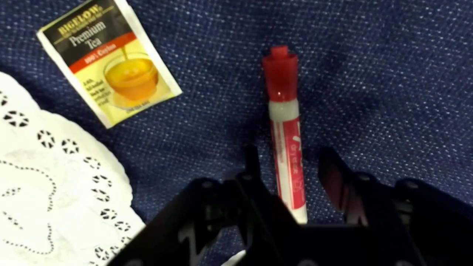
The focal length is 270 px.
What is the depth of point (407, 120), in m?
0.157
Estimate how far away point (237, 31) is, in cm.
13.7
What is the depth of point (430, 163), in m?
0.169
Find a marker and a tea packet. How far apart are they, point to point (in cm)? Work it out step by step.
Marker: at (279, 62), depth ≈ 13.5 cm
Tea packet: at (96, 41), depth ≈ 14.2 cm
Gap across the image ≈ 9.6 cm
Depth gap = 14.2 - 13.5 = 0.7 cm
Straight-line distance = √(gap across the image² + depth gap²) = √(9.6² + 0.7²) = 9.6 cm
